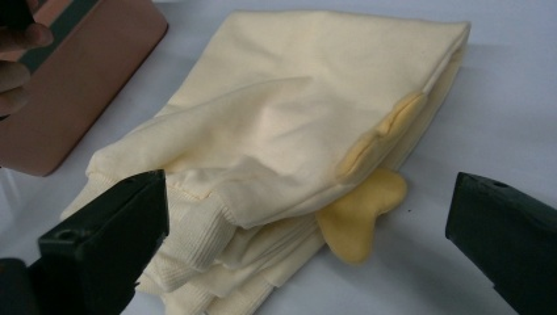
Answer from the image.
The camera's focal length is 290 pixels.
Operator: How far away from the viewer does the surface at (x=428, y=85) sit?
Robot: 128 mm or so.
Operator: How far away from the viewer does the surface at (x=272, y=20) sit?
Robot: 201 mm or so.
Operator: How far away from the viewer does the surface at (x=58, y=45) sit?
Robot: 283 mm or so.
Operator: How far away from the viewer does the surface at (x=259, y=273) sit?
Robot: 138 mm or so.
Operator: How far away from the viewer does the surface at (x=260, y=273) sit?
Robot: 138 mm or so.
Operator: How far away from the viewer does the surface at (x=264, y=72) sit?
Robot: 195 mm or so.
